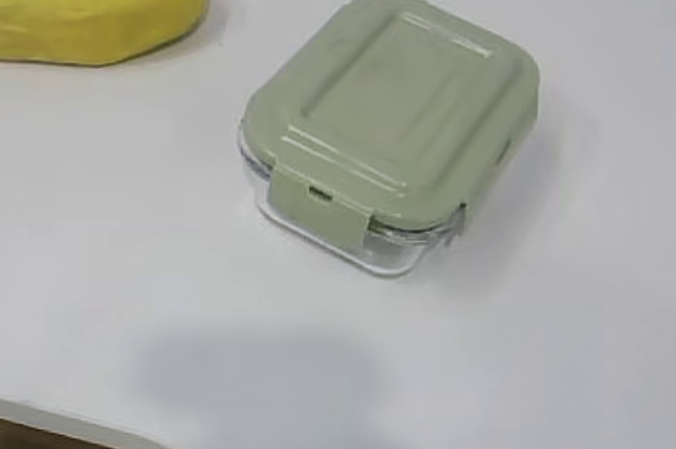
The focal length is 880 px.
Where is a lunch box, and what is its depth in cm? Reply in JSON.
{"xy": [391, 121], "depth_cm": 38.4}
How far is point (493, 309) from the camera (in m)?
0.413
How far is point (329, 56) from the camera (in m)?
0.401
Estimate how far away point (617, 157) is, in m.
0.483
